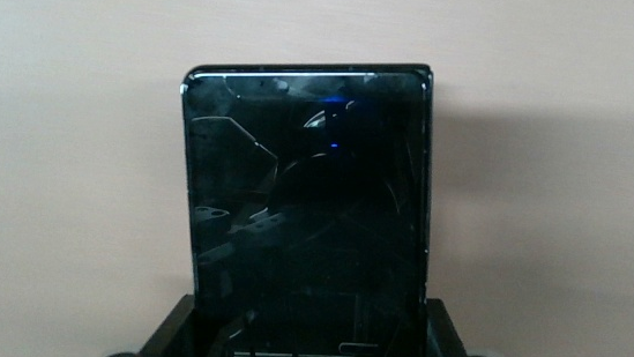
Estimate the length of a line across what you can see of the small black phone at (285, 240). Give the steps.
Real size ≈ 6.8 cm
Endpoints: (192, 240), (427, 240)
Size in pixels = 427 - 192 = 235 px
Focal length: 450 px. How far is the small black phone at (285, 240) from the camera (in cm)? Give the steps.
Depth = focal length · real size / size in pixels = 450 · 6.8 / 235 = 13.0 cm
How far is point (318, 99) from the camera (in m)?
0.12
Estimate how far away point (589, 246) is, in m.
0.17
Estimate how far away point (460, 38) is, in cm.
16.1
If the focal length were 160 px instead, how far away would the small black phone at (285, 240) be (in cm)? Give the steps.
Depth = focal length · real size / size in pixels = 160 · 6.8 / 235 = 4.6 cm
